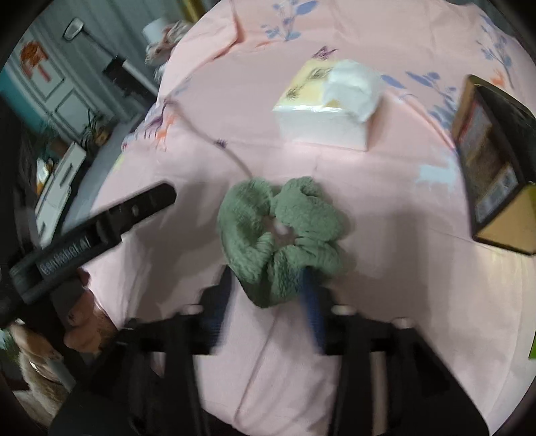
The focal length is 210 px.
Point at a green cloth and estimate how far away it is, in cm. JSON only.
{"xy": [267, 268], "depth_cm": 12.9}
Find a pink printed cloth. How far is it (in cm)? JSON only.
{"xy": [211, 133], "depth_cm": 25.0}
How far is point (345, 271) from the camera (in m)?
0.136
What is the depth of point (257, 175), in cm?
19.6
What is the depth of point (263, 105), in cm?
25.0
